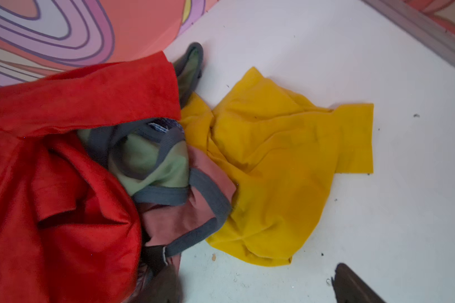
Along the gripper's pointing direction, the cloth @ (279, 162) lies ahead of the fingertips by 10.5 cm.
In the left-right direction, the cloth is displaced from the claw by 2.8 cm right.
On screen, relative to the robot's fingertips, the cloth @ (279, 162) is higher.
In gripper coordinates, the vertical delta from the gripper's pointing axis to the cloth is 0.8 cm up.
